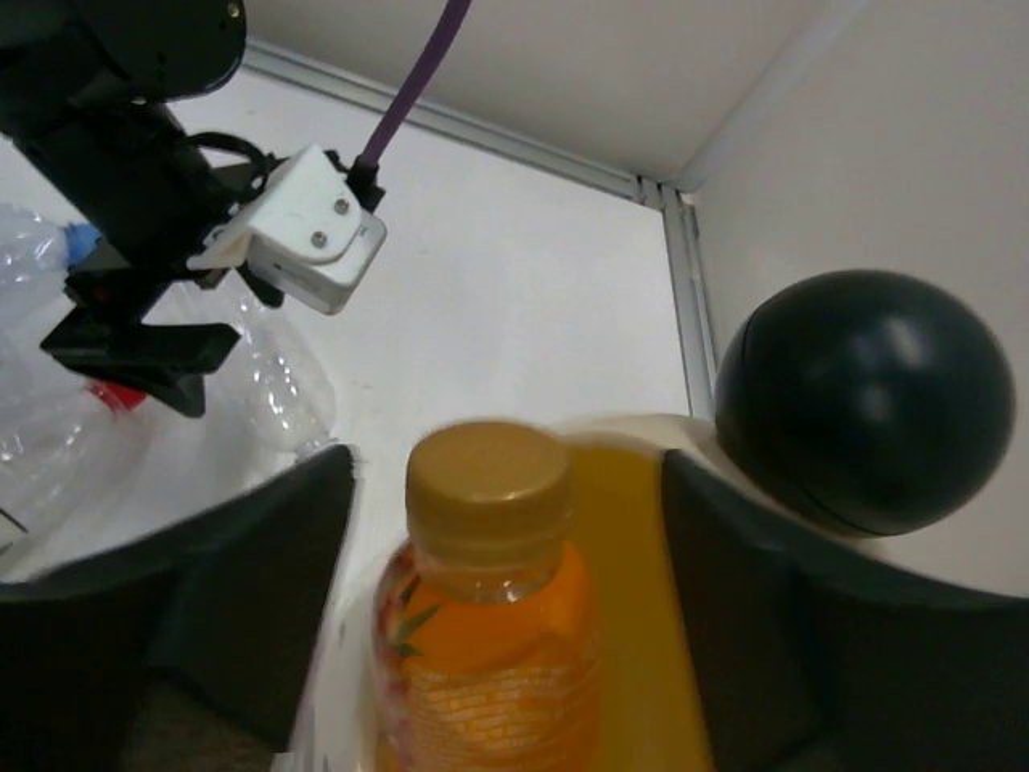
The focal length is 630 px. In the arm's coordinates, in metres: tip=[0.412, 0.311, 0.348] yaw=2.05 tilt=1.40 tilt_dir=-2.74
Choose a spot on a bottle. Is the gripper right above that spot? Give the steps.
Bottle: pixel (484, 620)
Where the gripper would land: (498, 466)
Offset right in the image ≈ 0.007 m, after correcting for the viewing angle (in raw pixels, the point is left of the landing spot)
Offset up in the image ≈ -0.032 m
Image right, in the arm's axes = (cos(yaw), sin(yaw)) = (cos(2.05), sin(2.05)) = (-0.461, 0.887)
Image up, in the arm's axes = (-sin(yaw), cos(yaw)) = (-0.887, -0.461)
Move = offset right × image right + offset up × image up = 0.007 × (-0.461, 0.887) + (-0.032) × (-0.887, -0.461) = (0.025, 0.021) m
New position = tip + move = (0.412, 0.311) + (0.025, 0.021) = (0.437, 0.332) m
Distance to move = √(0.025² + 0.021²) = 0.033 m
Lined up (within 0.02 m)? 0.033 ≥ 0.02, so no
